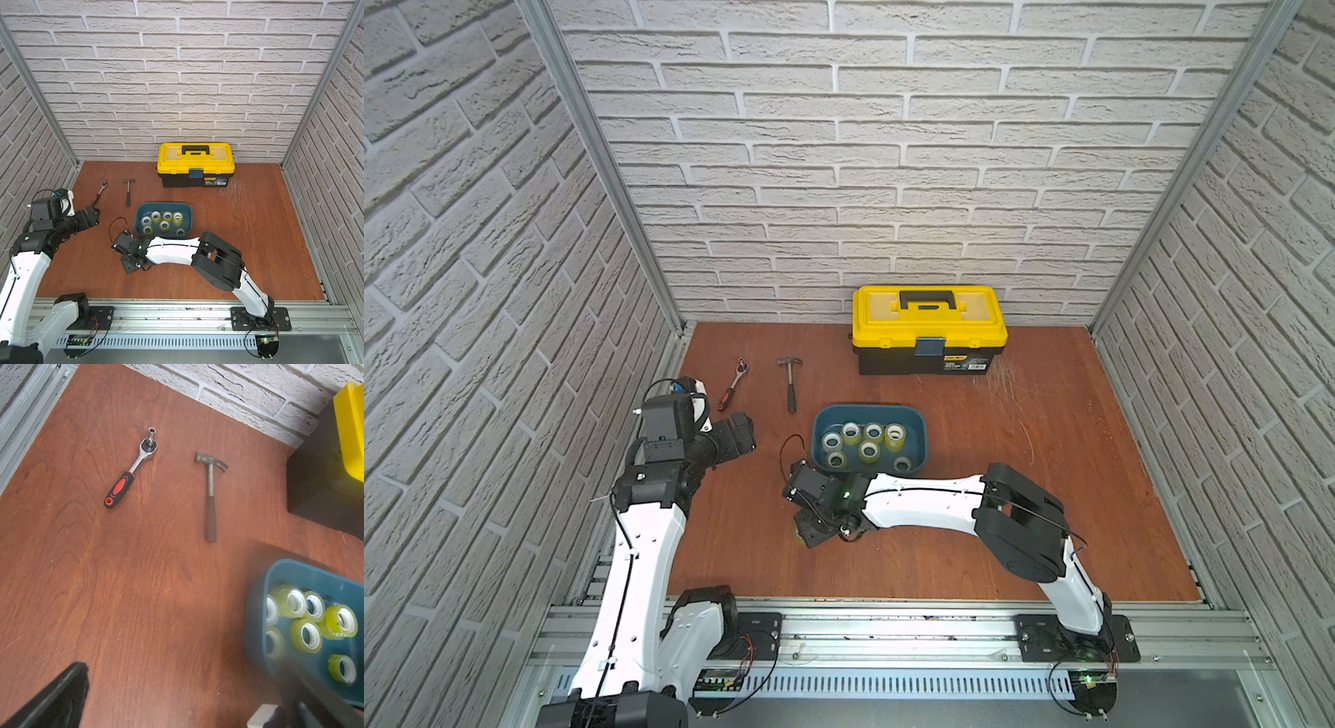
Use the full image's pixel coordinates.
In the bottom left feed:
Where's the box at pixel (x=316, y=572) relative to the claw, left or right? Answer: Looks like right.
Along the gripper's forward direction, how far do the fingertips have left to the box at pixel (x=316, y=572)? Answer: 21.2 cm in the pointing direction.
